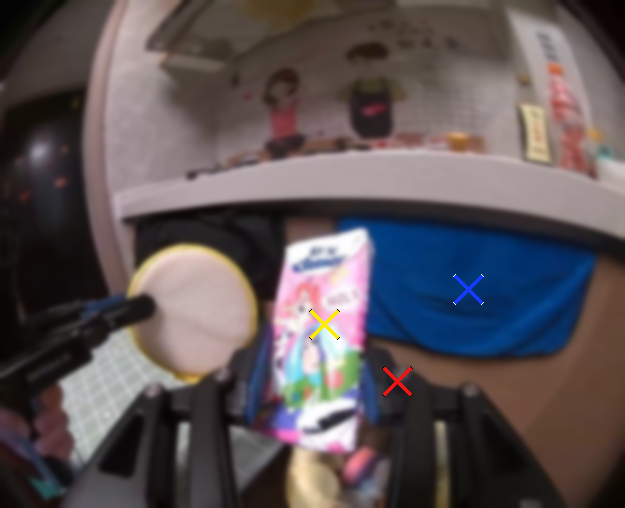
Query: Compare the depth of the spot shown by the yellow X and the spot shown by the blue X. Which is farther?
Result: the spot shown by the blue X
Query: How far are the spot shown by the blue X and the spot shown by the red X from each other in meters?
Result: 0.226 m
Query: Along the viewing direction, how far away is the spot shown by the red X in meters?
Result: 0.072 m
